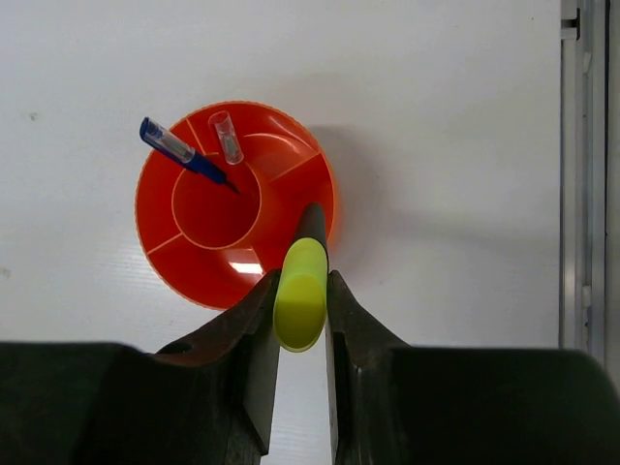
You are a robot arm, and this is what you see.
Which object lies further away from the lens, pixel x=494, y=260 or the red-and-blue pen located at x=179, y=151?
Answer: pixel x=494, y=260
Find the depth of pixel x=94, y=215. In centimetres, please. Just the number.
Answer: 38.8
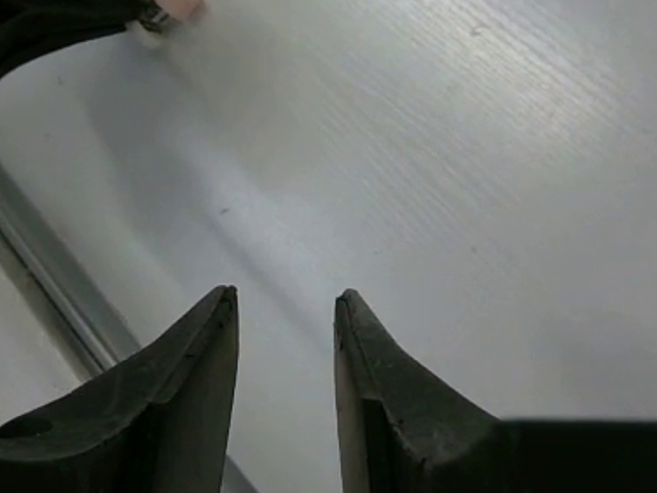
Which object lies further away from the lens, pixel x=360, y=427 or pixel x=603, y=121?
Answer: pixel x=603, y=121
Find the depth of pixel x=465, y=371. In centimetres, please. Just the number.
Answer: 34.8
